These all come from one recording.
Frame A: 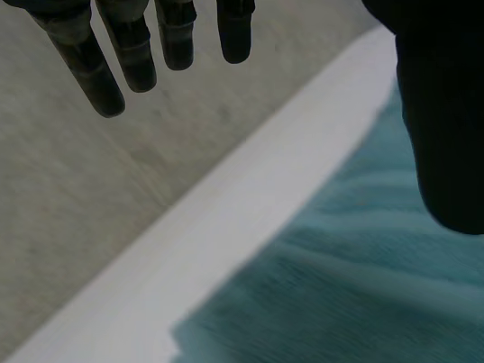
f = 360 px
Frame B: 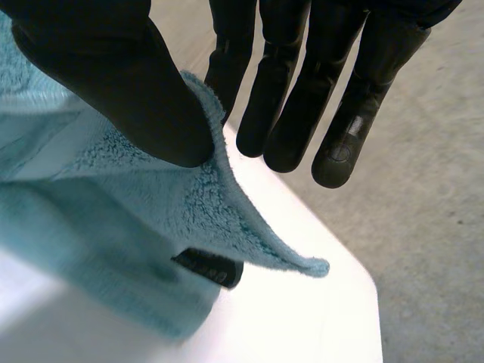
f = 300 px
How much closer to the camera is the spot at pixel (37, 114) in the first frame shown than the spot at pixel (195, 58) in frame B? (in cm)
12.7
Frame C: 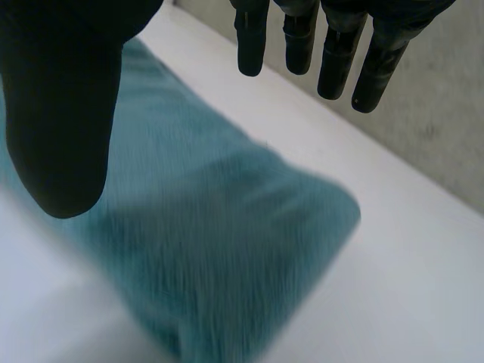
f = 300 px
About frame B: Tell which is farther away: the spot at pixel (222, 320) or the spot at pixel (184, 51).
spot at pixel (184, 51)
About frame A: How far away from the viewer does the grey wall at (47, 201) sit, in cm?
57.0
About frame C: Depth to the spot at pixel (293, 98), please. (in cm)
64.9
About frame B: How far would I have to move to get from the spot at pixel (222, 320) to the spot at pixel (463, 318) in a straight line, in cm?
60.6
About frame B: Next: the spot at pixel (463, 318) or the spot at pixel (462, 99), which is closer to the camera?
spot at pixel (462, 99)
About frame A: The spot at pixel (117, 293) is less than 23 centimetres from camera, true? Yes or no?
no
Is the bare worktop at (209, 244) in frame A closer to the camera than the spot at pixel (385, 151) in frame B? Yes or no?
yes
